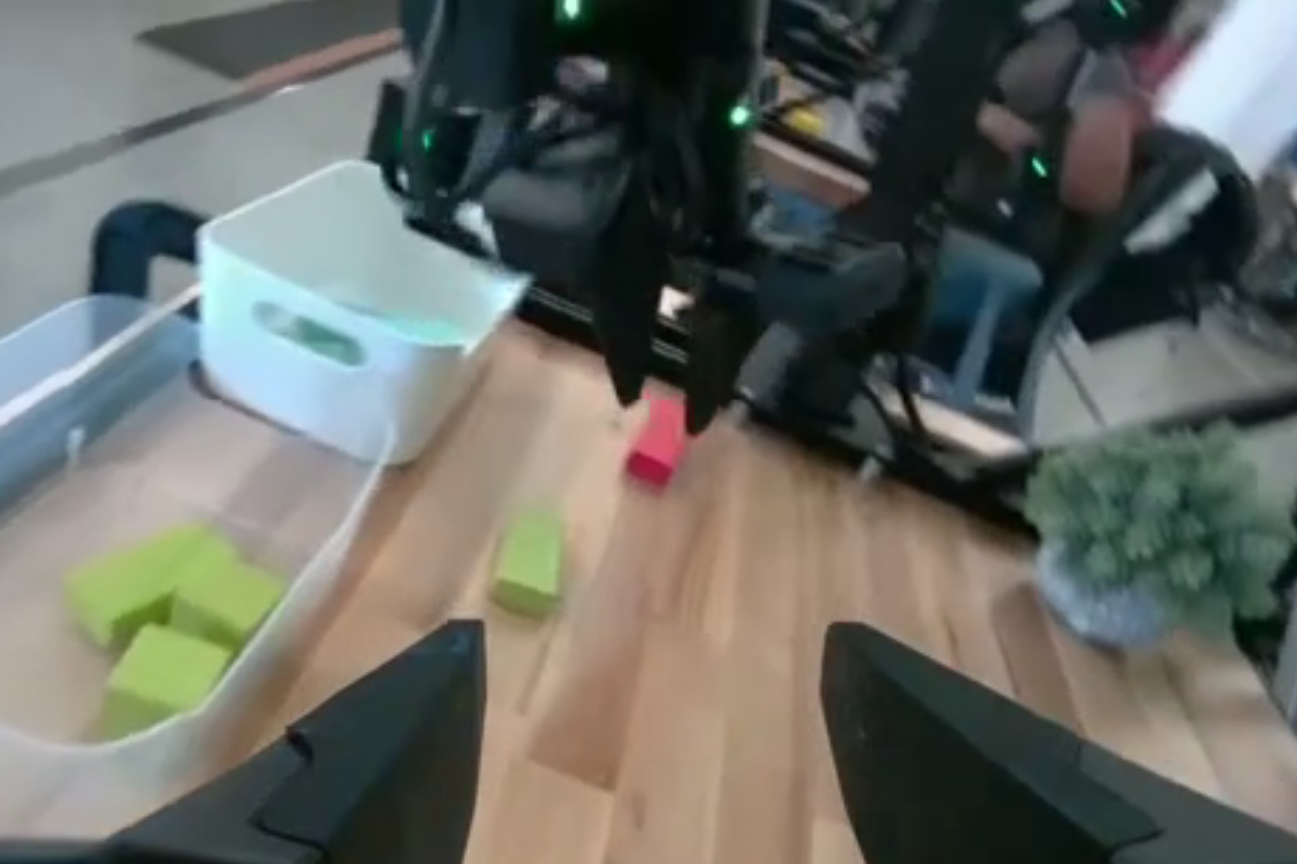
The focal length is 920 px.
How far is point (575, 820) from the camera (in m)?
0.347
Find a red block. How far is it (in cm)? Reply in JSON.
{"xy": [659, 443], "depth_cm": 56.9}
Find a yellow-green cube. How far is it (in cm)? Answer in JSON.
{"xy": [122, 586], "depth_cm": 33.2}
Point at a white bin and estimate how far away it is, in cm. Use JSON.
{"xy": [353, 313], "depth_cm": 42.7}
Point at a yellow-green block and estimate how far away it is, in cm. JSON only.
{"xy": [229, 595], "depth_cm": 33.0}
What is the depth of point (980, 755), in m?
0.074
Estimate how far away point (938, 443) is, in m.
0.688
